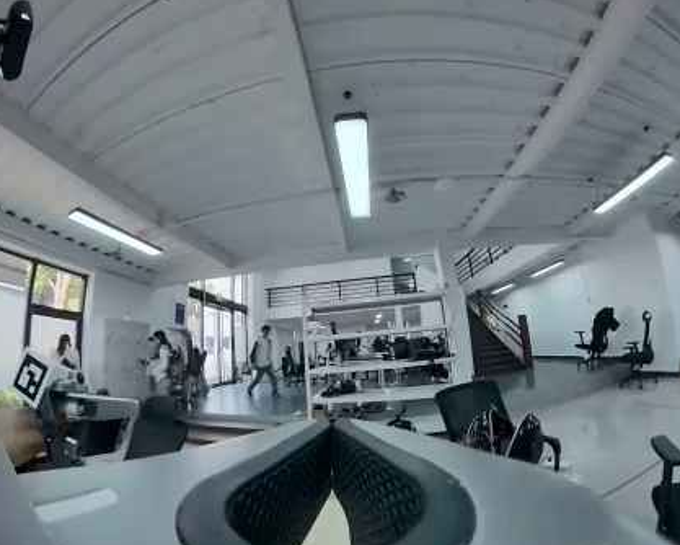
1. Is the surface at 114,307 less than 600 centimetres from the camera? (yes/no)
yes
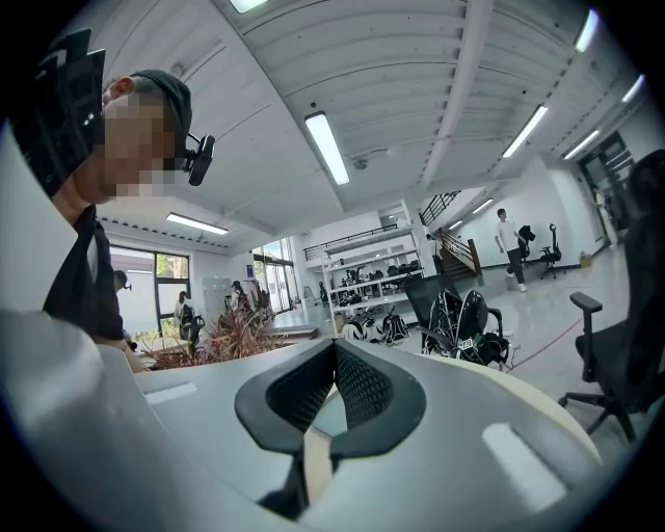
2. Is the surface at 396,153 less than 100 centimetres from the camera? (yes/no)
no
